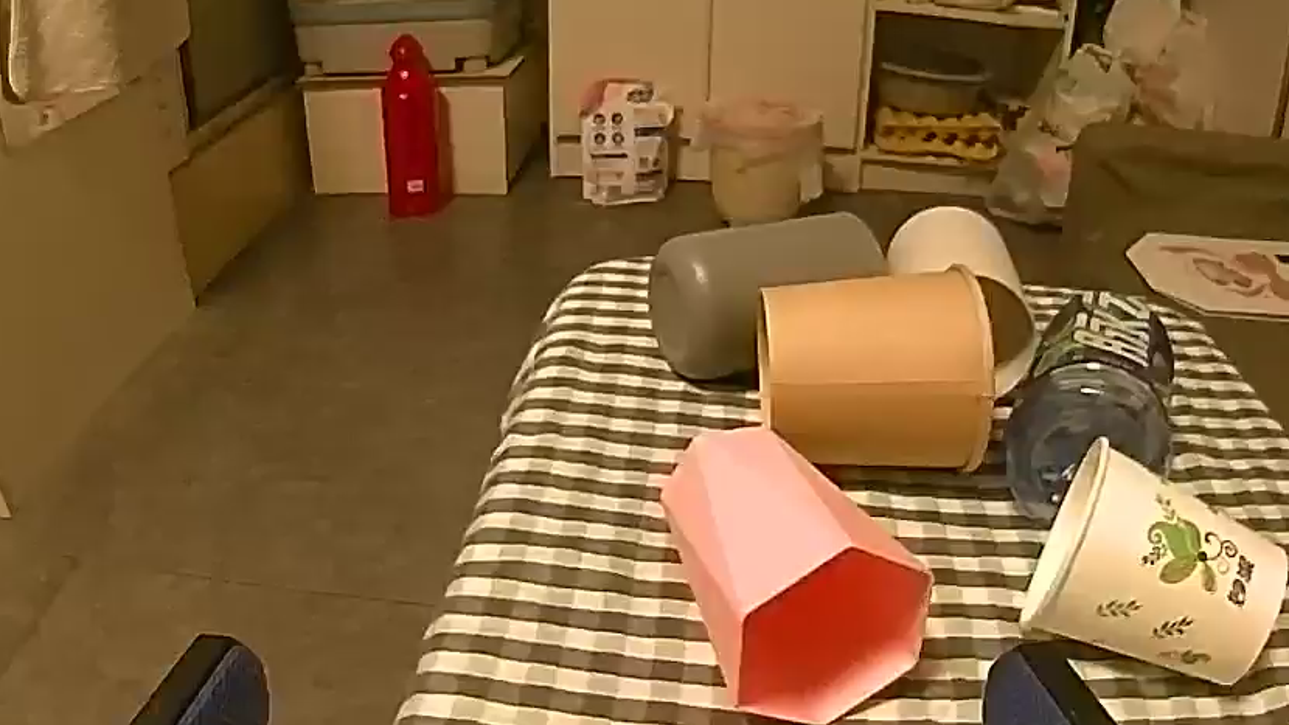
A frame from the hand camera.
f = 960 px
Question: If the red bottle at (415,128) stays put, which way does the pink faceted cup at (792,581) go to reach it, right or left?
1) right 2) left
Answer: 2)

Question: The tan cup at (878,371) is the target. Which way does the red bottle at (415,128) have to move in the image to reach it, right or left?
1) right 2) left
Answer: 1)

Question: width of the tan cup at (878,371) less than 0.2 m?
1) Yes 2) No
Answer: 1)

Question: From the camera's point of view, does the red bottle at (415,128) need to move closer or farther to get to the pink faceted cup at (792,581)?
1) closer 2) farther
Answer: 1)

Question: Does moving the tan cup at (878,371) to where the red bottle at (415,128) is mean moving it farther from the camera or closer to the camera?
1) closer 2) farther
Answer: 2)

